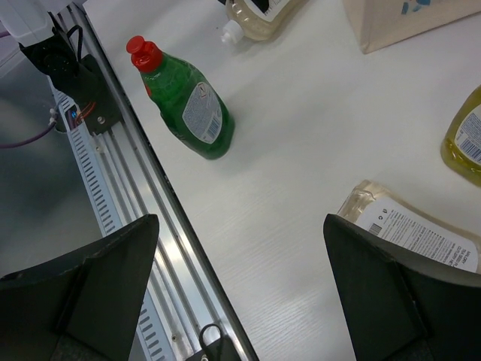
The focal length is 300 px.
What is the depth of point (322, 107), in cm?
42.6
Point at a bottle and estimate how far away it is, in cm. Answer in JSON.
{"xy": [194, 113], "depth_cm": 36.0}
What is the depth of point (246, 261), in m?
0.393
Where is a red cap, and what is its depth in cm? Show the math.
Position in the image: (147, 56)
Edges: (133, 64), (153, 43)
Size in pixels = √((153 - 133)² + (64 - 43)²) = 29 px
Physical size ≈ 2.9 cm
Distance from the camera = focal length · physical size / size in pixels = 300 · 2.9 / 29 = 30.0 cm
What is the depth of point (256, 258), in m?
0.391
